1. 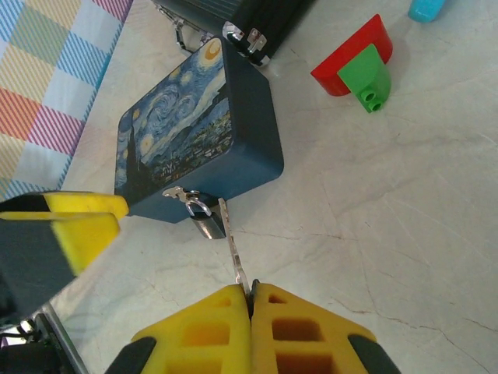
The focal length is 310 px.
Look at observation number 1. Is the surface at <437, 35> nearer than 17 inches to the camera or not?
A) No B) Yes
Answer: B) Yes
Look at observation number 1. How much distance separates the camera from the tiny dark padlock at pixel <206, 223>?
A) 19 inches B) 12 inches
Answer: B) 12 inches
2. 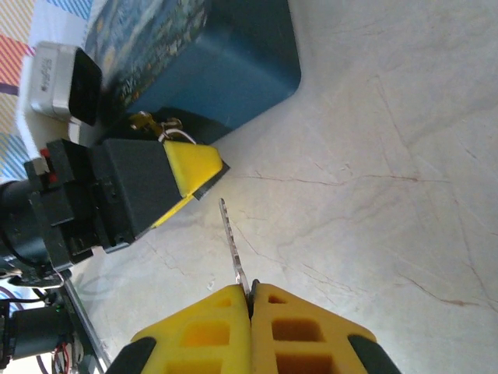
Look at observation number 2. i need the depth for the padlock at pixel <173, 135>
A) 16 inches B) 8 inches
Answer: B) 8 inches
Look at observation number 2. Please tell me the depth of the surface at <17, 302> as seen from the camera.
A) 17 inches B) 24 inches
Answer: A) 17 inches
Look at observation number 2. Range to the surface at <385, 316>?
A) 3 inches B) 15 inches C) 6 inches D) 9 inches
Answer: C) 6 inches
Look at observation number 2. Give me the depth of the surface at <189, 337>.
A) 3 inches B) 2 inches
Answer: A) 3 inches
